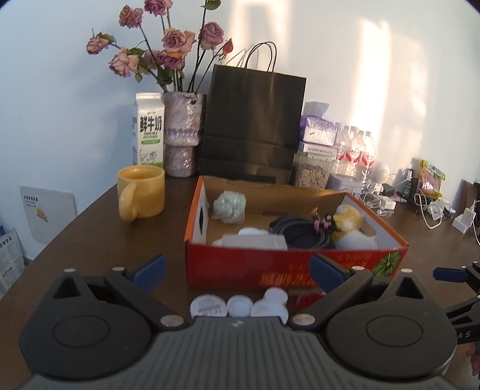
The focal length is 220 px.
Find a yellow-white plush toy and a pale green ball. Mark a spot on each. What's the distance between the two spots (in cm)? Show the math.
Yellow-white plush toy: pixel (349, 222), depth: about 35.1 cm
Pale green ball: pixel (229, 207), depth: about 40.0 cm
Offset across the image: about 20.8 cm
Depth offset = 40.0 - 35.1 = 4.9 cm
Straight-line distance = sqrt(offset across the image^2 + depth offset^2) = sqrt(20.8^2 + 4.9^2) = 21.4 cm
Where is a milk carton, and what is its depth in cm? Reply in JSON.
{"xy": [149, 132], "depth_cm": 51.6}
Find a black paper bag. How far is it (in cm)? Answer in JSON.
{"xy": [252, 126], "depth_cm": 57.6}
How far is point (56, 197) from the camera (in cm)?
75.4
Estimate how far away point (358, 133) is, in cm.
66.3
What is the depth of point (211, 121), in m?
0.568
